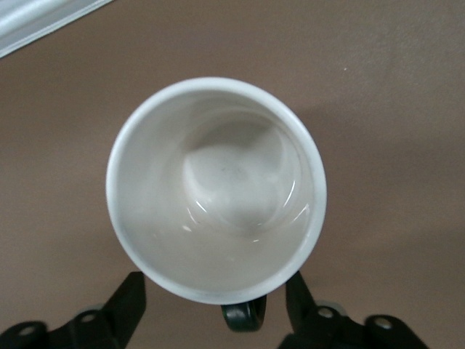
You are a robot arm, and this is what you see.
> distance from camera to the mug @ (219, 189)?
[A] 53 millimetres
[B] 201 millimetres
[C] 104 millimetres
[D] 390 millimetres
[B] 201 millimetres
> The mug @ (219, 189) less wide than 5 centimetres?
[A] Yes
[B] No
[B] No
